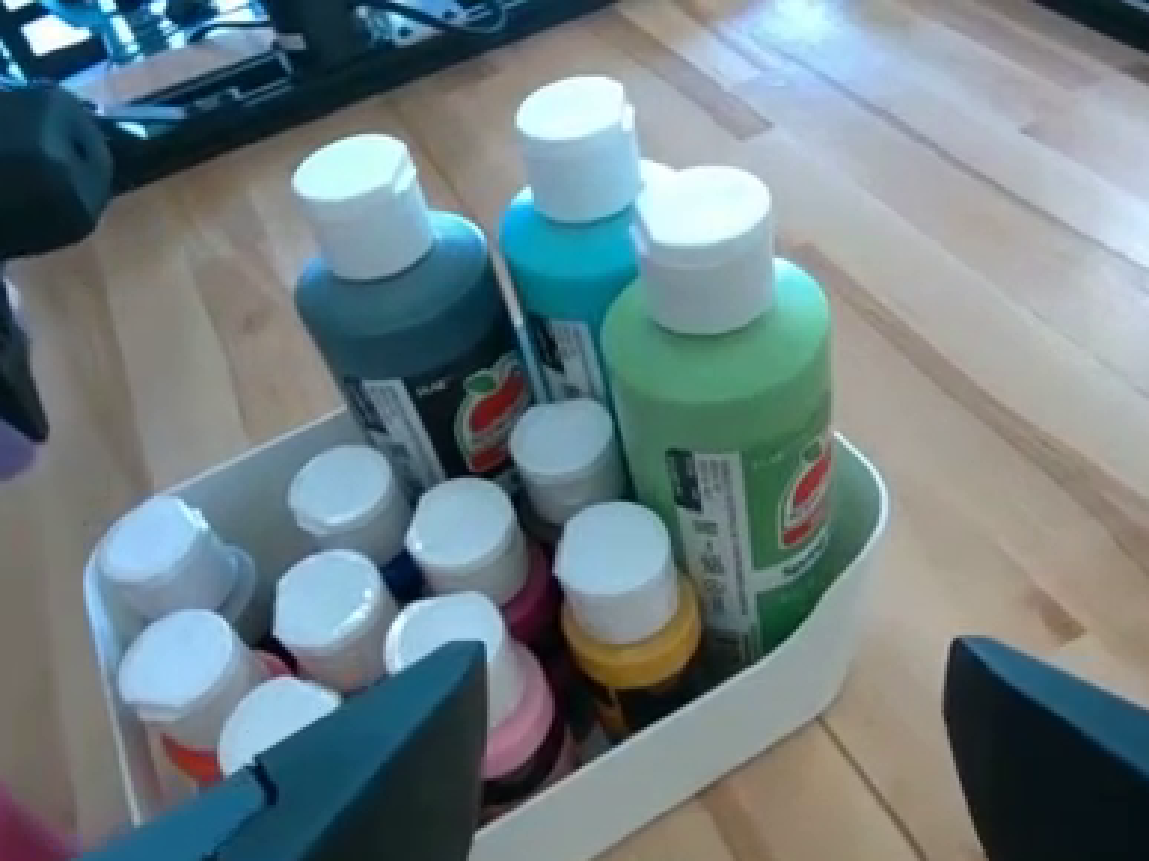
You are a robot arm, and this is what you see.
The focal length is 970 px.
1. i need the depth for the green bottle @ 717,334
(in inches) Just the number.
7.7
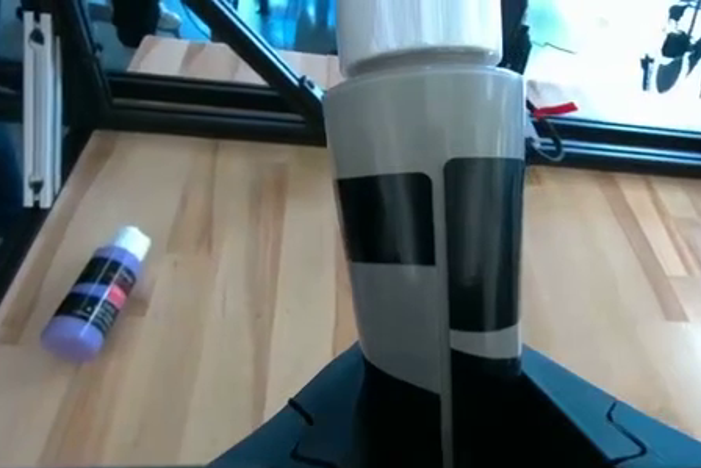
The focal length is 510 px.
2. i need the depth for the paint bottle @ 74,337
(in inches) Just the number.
12.3
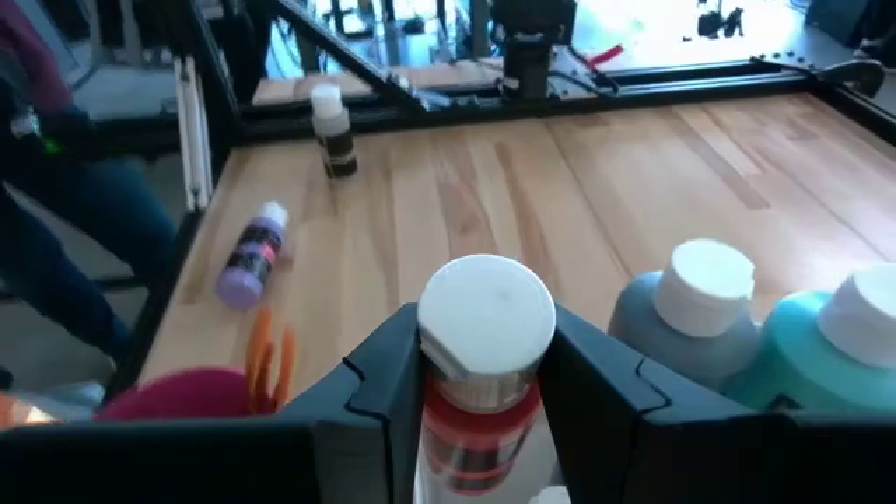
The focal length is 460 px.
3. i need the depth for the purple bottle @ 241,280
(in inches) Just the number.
13.4
